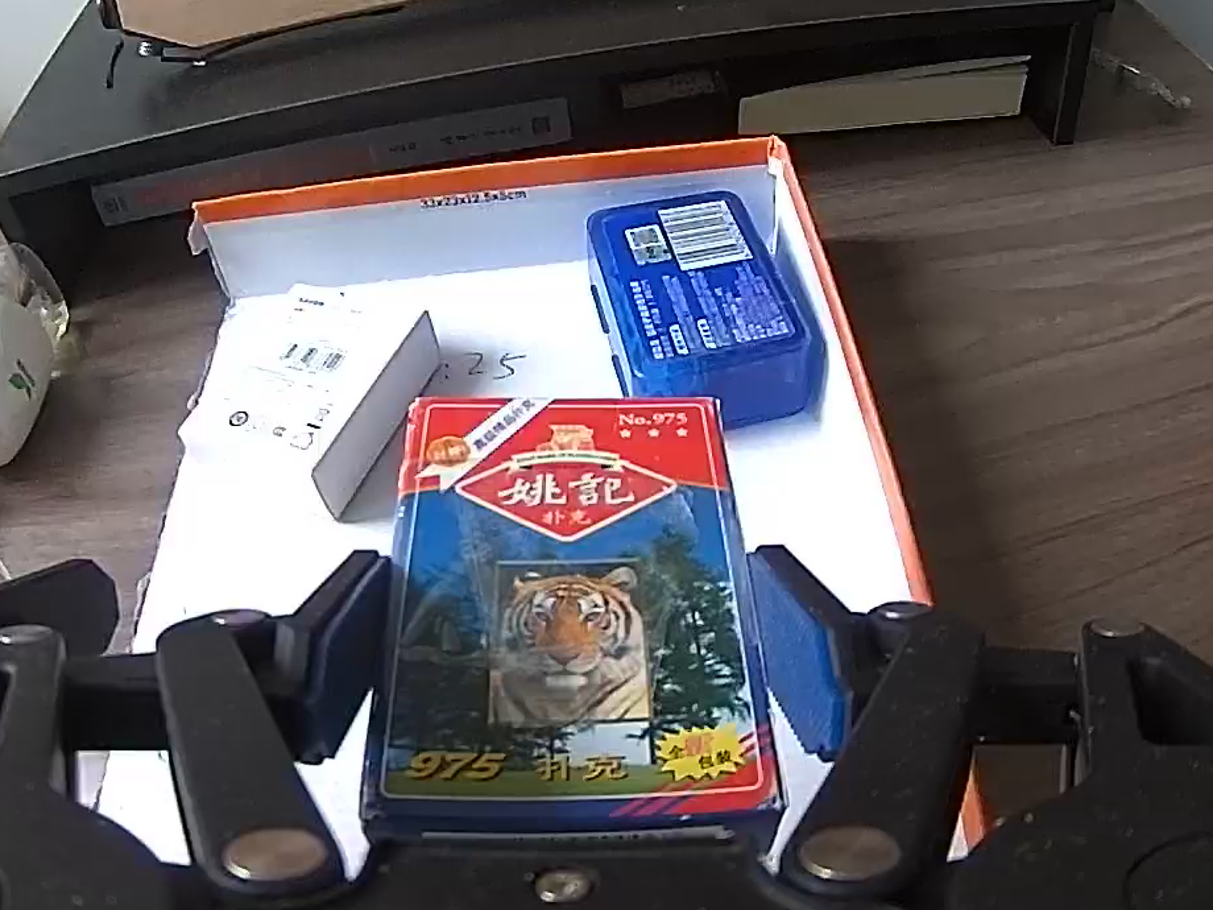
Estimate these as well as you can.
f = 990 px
Input: What would you say the width of the blue case at (x=699, y=317) is, in cm?
Output: 6.4cm.
Input: Which one's further back, the orange-rimmed box or the tiger card pack?
Output: The orange-rimmed box.
